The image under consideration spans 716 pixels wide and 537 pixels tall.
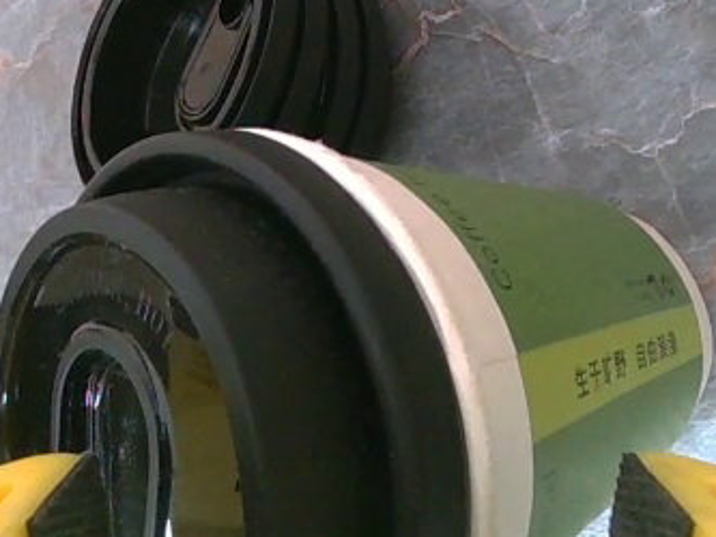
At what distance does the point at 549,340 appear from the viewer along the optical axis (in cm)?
11.5

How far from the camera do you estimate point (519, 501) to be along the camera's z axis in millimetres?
102

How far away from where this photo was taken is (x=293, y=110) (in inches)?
8.01

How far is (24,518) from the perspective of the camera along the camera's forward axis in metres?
0.078

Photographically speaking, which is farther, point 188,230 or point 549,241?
point 549,241

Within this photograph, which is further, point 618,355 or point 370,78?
point 370,78

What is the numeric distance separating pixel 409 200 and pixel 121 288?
3.9 cm

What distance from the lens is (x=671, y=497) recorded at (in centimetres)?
8.1

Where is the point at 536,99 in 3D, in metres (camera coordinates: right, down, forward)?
(0.046, -0.043, 0.212)

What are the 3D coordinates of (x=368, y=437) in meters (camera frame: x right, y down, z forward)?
(0.001, 0.018, 0.093)

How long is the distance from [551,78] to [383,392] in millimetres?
140

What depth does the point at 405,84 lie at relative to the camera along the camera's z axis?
0.786 feet

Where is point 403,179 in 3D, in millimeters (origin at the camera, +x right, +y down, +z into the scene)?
(6, -12, 116)

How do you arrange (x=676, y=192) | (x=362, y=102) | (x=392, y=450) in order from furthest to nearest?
(x=362, y=102) > (x=676, y=192) > (x=392, y=450)

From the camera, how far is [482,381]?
96mm

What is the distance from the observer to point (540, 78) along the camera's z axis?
0.210 meters

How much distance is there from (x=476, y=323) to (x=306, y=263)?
21mm

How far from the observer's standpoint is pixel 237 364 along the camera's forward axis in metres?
0.087

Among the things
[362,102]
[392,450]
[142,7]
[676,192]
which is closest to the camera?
[392,450]

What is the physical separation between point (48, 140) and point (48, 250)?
29.8 centimetres

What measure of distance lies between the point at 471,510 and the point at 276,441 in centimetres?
2.4

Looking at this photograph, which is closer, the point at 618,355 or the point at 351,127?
the point at 618,355

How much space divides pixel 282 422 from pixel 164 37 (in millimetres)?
196
